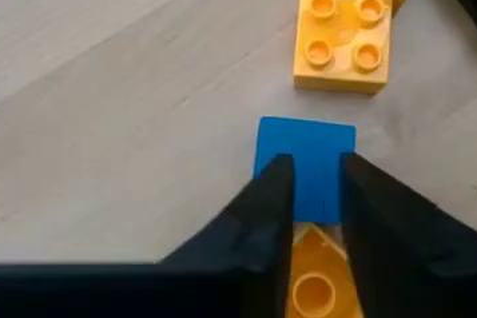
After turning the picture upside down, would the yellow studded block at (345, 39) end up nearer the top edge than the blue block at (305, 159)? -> no
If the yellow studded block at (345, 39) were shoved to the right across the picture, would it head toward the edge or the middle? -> the edge
